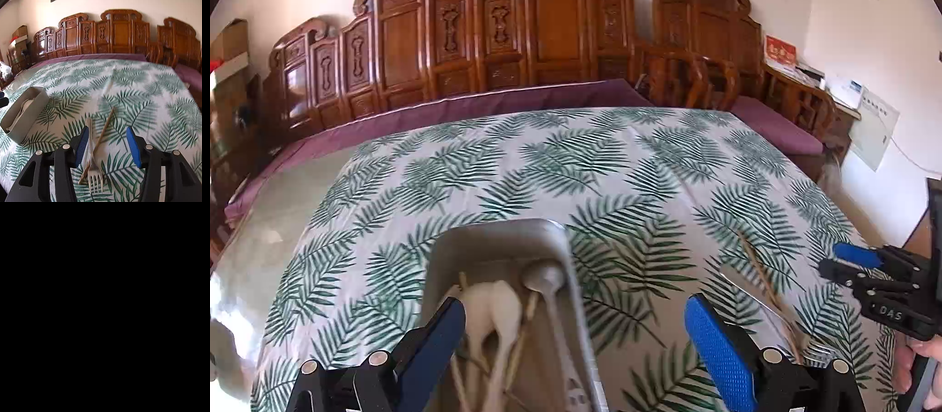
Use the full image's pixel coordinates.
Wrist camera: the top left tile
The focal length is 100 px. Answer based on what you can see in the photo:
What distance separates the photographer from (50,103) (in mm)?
300

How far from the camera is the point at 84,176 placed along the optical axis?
133 millimetres

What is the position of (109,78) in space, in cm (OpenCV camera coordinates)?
(3.3, -9.4, 38.2)

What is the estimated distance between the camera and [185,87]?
0.301m

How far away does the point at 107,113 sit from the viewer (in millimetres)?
246

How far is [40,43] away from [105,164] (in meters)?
2.024

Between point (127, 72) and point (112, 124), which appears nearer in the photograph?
point (112, 124)

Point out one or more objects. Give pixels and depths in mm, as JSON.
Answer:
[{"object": "fork", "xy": [91, 153], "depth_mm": 169}, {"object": "leaf cloth", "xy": [123, 87], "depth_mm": 326}, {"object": "grey tray", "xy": [30, 115], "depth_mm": 228}]

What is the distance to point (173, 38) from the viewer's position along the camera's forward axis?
2.394ft

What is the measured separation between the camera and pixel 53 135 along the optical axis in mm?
208

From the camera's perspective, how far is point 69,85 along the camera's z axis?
37.3 centimetres

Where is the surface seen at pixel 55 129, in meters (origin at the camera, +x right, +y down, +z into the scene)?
(-0.119, 0.072, 0.220)

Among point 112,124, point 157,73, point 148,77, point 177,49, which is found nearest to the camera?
point 112,124

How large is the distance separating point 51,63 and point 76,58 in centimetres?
40.8

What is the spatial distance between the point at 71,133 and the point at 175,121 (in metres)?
0.272

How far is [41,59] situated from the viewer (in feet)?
4.715

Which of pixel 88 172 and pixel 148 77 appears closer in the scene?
pixel 88 172

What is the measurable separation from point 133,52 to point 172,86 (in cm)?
89.0
